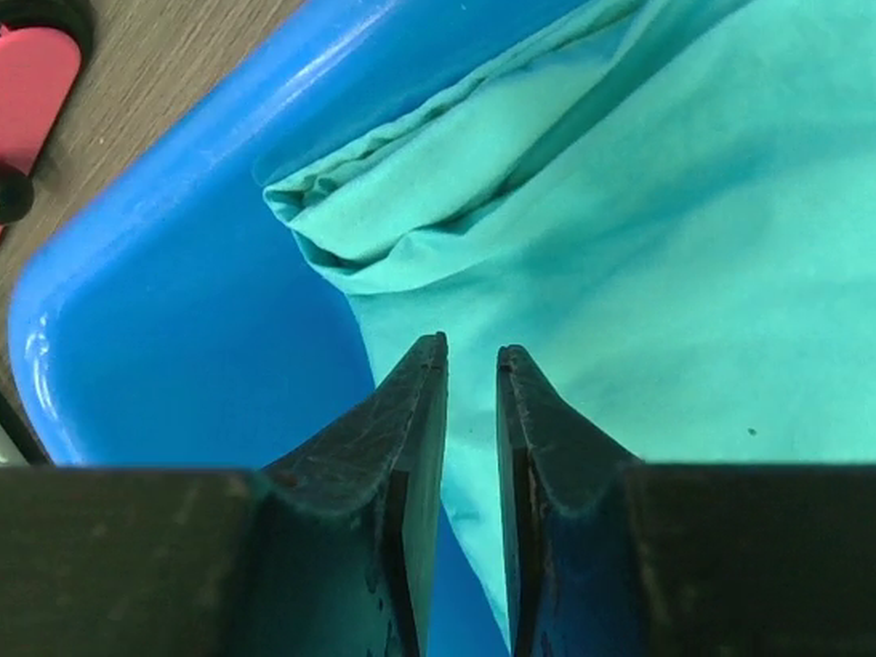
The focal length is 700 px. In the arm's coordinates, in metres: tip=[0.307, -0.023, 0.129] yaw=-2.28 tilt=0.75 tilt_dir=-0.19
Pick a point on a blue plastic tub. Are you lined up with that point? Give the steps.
Blue plastic tub: at (188, 353)
Spot straight below the gripper: (542, 300)
Gap right in the image ≈ -0.123 m
Gap up in the image ≈ -0.032 m
Image right, in the arm's axes = (cos(yaw), sin(yaw)) = (cos(-2.28), sin(-2.28)) = (-0.651, -0.759)
Image up, in the arm's axes = (-sin(yaw), cos(yaw)) = (0.759, -0.651)
Move = gap right * image right + gap up * image up = -0.123 * (-0.651, -0.759) + (-0.032) * (0.759, -0.651) = (0.056, 0.114) m
New position = tip + move = (0.307, -0.023) + (0.056, 0.114) = (0.363, 0.091) m
Length of the move = sqrt(0.056^2 + 0.114^2) = 0.127 m
Lined up (within 0.02 m)? 0.127 >= 0.02, so no
